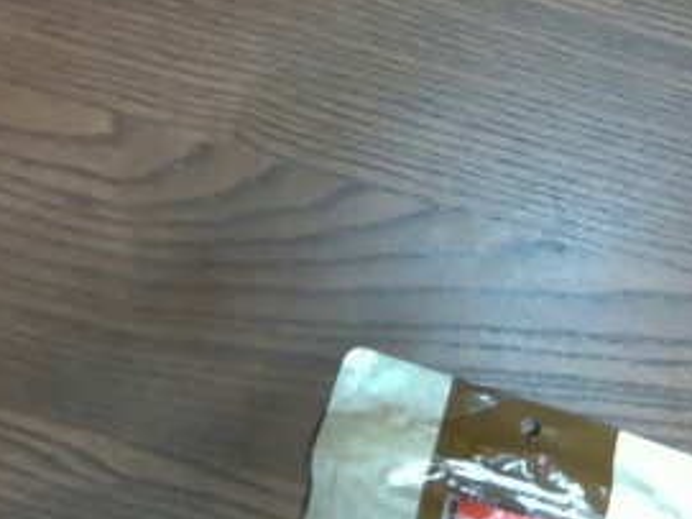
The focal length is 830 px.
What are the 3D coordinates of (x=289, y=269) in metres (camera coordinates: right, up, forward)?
(-0.022, -0.004, 0.333)

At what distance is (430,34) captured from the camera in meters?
0.336

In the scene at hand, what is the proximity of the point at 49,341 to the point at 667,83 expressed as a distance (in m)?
0.270

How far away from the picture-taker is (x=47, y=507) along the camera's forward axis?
330 millimetres

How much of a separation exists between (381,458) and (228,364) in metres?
0.071

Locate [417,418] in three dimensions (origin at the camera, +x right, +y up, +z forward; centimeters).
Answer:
(2.9, -6.3, 32.9)

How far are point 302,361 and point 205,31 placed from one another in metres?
0.139

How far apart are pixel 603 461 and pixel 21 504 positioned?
22.9 cm

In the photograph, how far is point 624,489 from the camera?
321 millimetres

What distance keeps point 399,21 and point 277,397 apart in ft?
0.522

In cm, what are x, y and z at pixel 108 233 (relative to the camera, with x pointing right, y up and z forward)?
(-9.4, 1.0, 33.4)

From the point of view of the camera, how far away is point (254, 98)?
0.336 meters

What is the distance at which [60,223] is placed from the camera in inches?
13.18

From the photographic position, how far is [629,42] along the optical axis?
1.097ft

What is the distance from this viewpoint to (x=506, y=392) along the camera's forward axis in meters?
0.329

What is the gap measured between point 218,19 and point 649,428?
240mm

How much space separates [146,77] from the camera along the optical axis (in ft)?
1.106

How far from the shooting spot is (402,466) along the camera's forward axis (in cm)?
32.1
